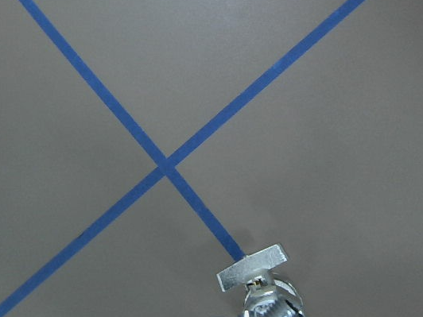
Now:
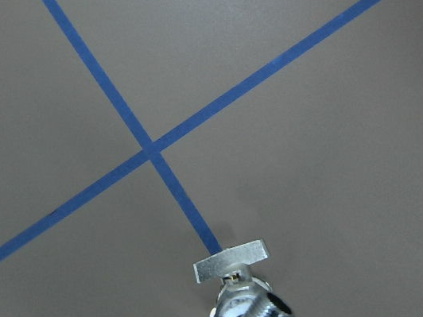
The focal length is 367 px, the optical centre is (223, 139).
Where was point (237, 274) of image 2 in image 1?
[259, 280]
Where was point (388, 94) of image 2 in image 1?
[391, 85]
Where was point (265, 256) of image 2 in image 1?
[284, 259]
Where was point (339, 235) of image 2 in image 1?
[357, 229]
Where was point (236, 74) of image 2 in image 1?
[239, 82]
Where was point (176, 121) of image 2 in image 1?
[187, 135]
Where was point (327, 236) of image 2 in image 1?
[345, 231]
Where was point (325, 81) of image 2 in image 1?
[327, 79]
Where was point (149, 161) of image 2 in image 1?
[165, 177]
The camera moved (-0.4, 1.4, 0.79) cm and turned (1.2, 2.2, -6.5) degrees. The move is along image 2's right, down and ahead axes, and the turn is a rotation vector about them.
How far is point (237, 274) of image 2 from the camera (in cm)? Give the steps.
In image 1: (259, 280)
Lens distortion: small
With the camera's turn undone = (259, 280) rotated by (-1.2, -2.2, 6.5) degrees = (228, 291)
Disparity in y = 291 - 274 = 17 px
Pixels from centre = 291 - 139 = 152 px
Depth = (focal length * move down - pixels from centre * move ahead) / disparity = (367 * 1.4 - 152 * 0.79) / 17 = (513.8 - 120.08) / 17 = 393.72 / 17 = 23.2 cm
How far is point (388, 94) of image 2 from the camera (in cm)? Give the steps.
In image 1: (391, 85)
Lens distortion: small
With the camera's turn undone = (391, 85) rotated by (-1.2, -2.2, 6.5) degrees = (378, 112)
Disparity in y = 112 - 94 = 18 px
Pixels from centre = 112 - 139 = -27 px
Depth = (focal length * move down - pixels from centre * move ahead) / disparity = (367 * 1.4 - (-27) * 0.79) / 18 = (513.8 - (-21.33)) / 18 = 535.13 / 18 = 29.7 cm
